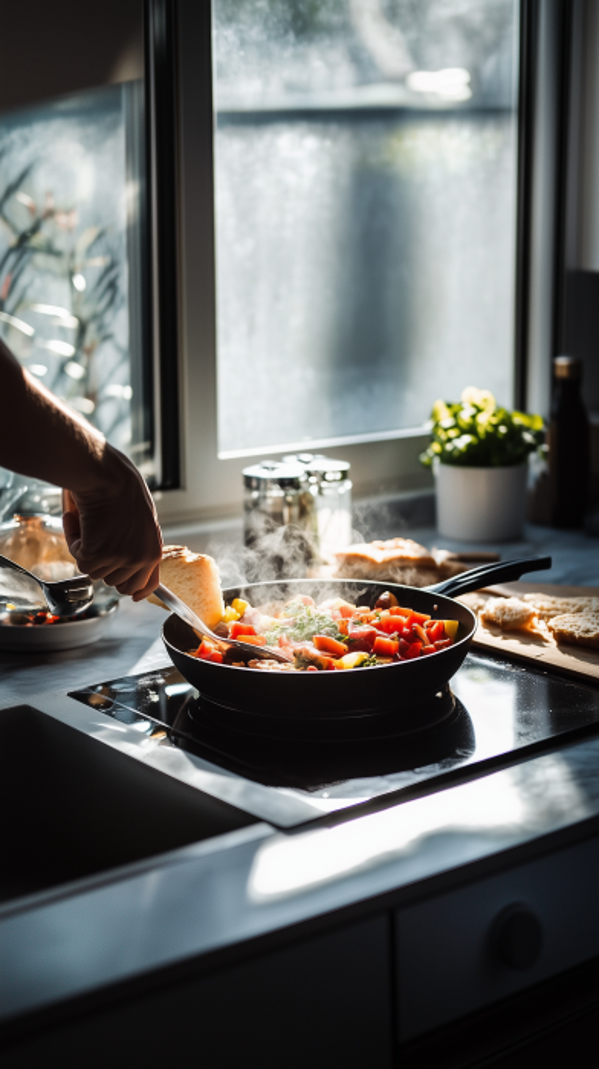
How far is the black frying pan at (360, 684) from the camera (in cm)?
110.4
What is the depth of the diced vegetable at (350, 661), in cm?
118.3
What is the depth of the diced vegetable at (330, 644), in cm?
123.1
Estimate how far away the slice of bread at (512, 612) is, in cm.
147.6
